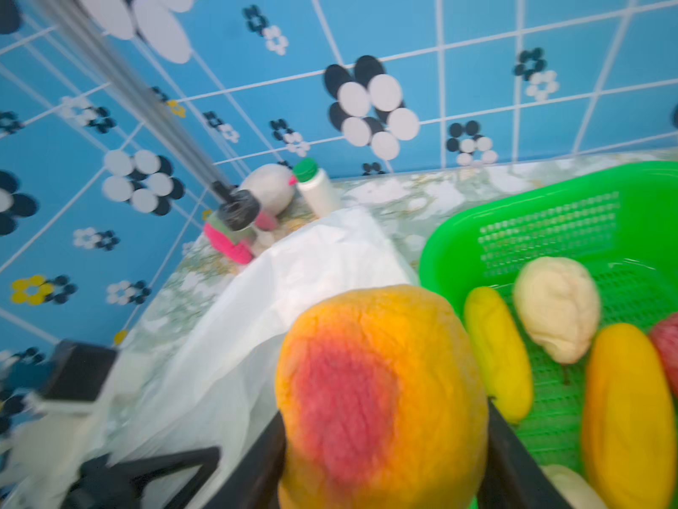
Q1. Now determine: the spot at pixel <418, 180> or the spot at pixel <486, 468>, which is farther from the camera?
A1. The spot at pixel <418, 180>.

Q2. Say which is more distant from the camera: the spot at pixel <37, 145> or the spot at pixel <534, 62>.
A2. The spot at pixel <37, 145>.

Q3. Quick sanity check: the spot at pixel <339, 190> more than 300 millimetres out from the camera? Yes or no?
A3. Yes.

Q4. Give me the depth of the spot at pixel <411, 196>. A rough figure will do. Write numbers in words.
A4. Four hundred seventy-four millimetres.

Q5. What is the depth value of the spot at pixel <91, 123>? A rough figure will do. Write numbers in words.
A5. Five hundred eighty millimetres.

